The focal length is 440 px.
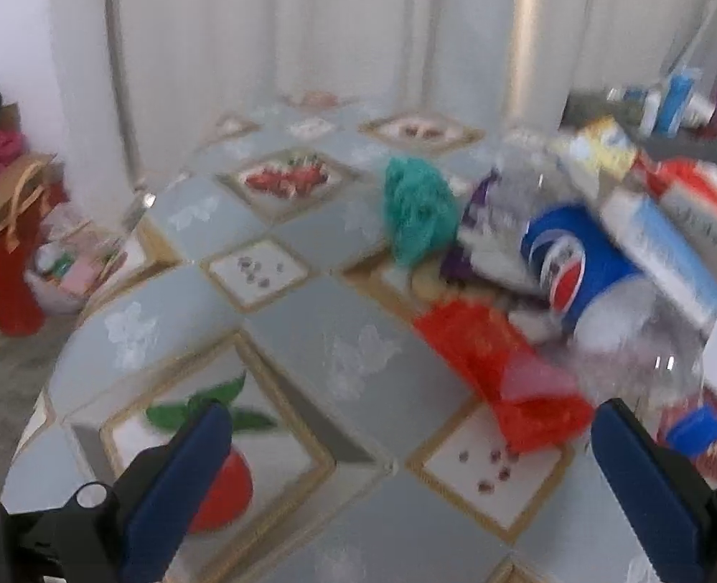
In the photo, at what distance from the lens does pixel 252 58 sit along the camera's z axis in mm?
1099

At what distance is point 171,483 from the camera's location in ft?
0.26

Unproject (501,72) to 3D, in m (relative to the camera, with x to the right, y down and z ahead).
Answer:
(0.378, -0.602, 1.054)

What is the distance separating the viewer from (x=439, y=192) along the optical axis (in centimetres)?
30.8

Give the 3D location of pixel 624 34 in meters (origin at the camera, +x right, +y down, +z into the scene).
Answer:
(0.774, -0.775, 0.974)

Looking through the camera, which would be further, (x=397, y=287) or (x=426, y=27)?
(x=426, y=27)

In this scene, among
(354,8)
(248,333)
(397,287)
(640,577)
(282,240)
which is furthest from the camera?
(354,8)

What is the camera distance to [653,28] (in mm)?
960

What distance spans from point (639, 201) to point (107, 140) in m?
1.34

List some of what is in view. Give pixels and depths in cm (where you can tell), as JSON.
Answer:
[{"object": "blue cap", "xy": [692, 425], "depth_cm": 16.2}, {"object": "clear plastic bottle", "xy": [642, 345]}, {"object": "round table", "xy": [291, 318], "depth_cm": 27.8}, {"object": "teal crumpled bag", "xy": [417, 205], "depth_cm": 29.9}, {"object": "red wrapper", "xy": [492, 380], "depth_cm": 21.3}]

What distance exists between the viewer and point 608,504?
0.18 metres

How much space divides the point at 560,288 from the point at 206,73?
1.20 metres

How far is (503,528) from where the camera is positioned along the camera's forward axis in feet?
0.58

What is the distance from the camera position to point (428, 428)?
0.22m

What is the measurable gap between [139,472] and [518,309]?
0.26 m

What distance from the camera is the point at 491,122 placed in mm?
1153

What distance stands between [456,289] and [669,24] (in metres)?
1.40

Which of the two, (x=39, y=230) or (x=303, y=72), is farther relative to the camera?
(x=303, y=72)
